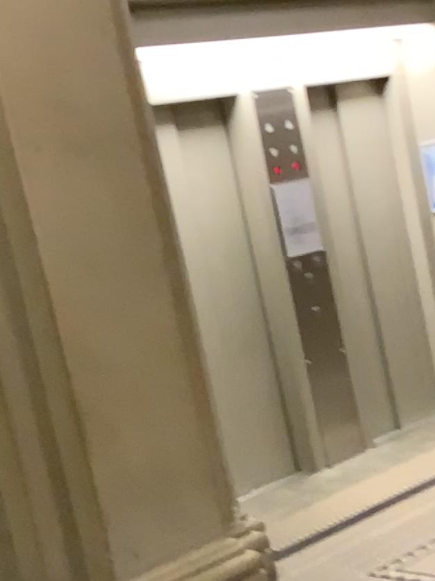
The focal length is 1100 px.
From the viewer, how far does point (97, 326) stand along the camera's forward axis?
4001 mm

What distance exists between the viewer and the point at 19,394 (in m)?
3.97

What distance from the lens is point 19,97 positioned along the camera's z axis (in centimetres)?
388

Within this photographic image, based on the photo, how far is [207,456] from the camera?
4329 mm

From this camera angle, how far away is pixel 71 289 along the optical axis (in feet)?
13.0

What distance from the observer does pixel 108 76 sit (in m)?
4.13

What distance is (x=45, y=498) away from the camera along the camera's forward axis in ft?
13.1
